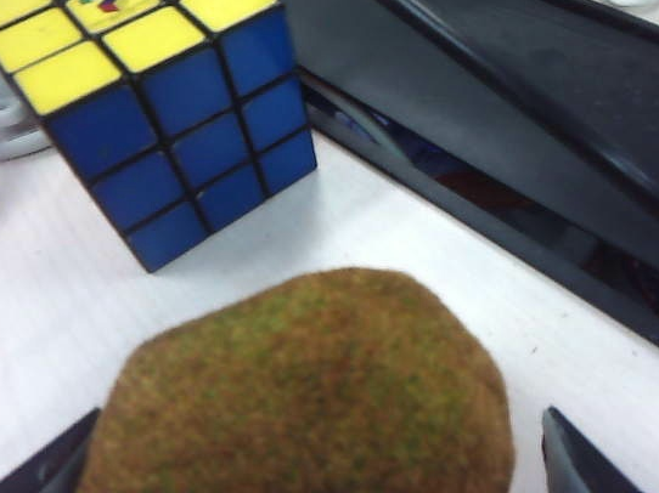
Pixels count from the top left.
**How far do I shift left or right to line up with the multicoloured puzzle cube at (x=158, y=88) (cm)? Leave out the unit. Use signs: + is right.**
-3.8

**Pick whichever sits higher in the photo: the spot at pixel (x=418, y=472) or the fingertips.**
the fingertips

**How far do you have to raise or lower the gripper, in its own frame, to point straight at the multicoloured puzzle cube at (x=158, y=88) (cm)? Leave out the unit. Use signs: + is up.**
4.1

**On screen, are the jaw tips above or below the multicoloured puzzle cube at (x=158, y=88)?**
below

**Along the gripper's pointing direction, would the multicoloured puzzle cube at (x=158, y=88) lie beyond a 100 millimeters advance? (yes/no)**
no

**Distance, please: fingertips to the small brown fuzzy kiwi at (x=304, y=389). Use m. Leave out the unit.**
0.021

